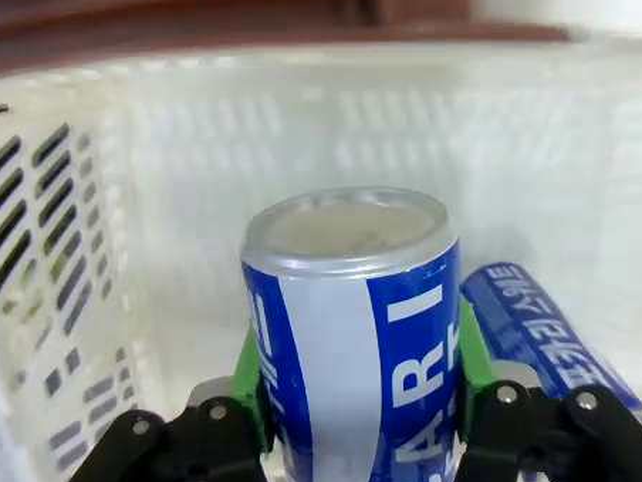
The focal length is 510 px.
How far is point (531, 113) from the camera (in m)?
0.249
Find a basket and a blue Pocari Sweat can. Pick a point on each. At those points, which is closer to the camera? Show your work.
Basket: pixel (84, 151), depth ~ 21.8 cm
Blue Pocari Sweat can: pixel (350, 268), depth ~ 9.9 cm
Depths: 9.9 < 21.8
Answer: blue Pocari Sweat can
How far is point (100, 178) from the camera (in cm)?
23.4
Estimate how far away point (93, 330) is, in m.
0.216
